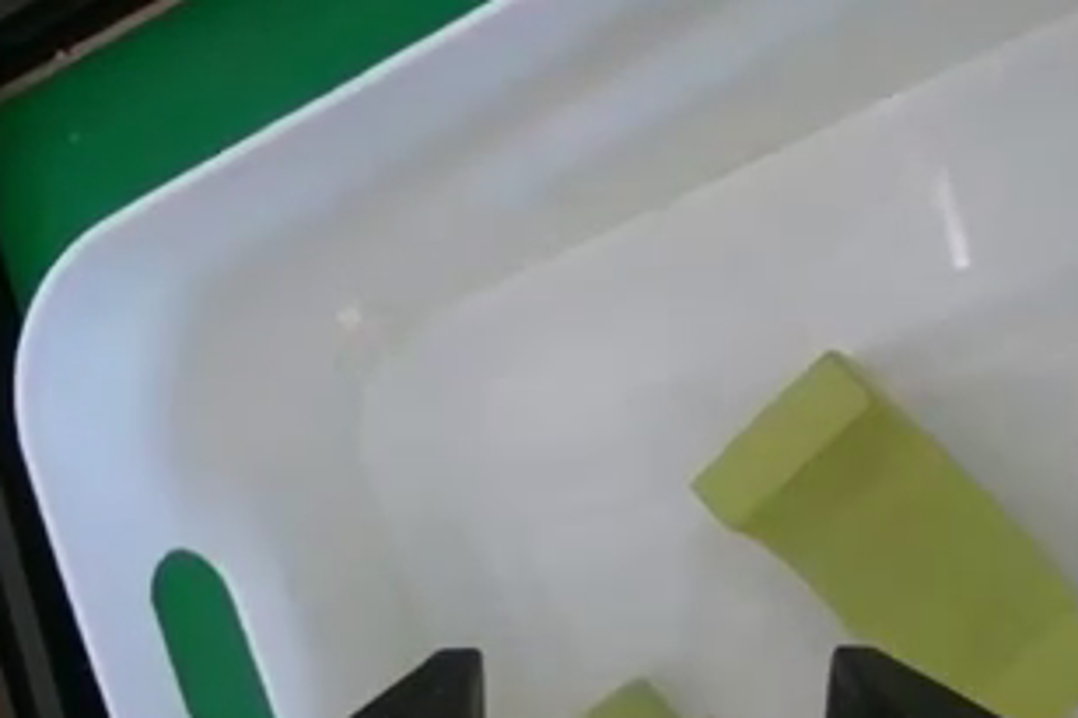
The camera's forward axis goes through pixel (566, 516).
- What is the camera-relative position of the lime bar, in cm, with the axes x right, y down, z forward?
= [5.3, 0.5, 17.3]
